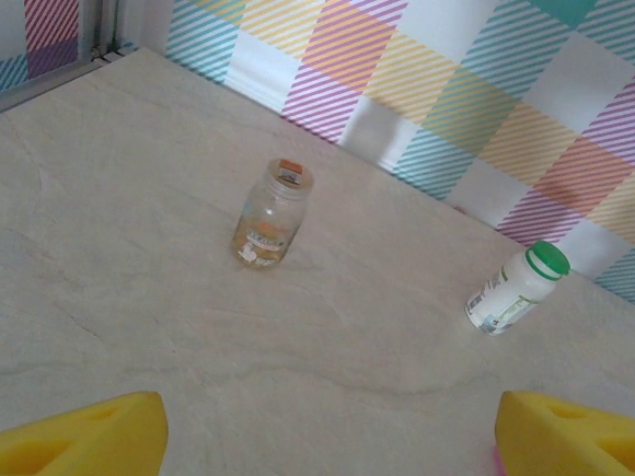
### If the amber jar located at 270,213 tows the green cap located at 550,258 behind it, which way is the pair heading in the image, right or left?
left

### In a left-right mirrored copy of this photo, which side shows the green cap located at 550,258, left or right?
left

